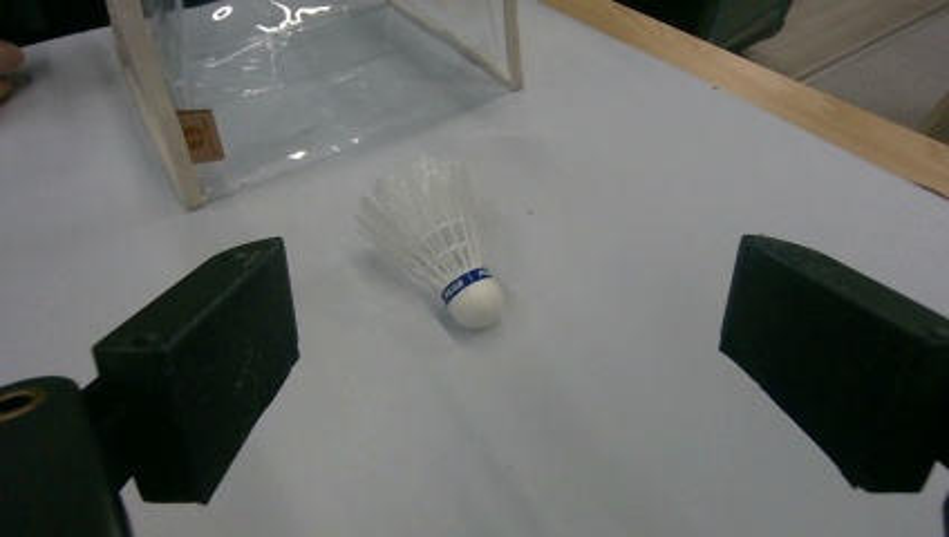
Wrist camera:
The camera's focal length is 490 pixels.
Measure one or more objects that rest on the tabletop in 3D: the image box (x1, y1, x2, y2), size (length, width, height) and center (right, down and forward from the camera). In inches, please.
1. white shuttlecock: [358, 159, 504, 329]; [2.8, 2.2, 2.0]; [-0.6, -0.2, 9.1] in

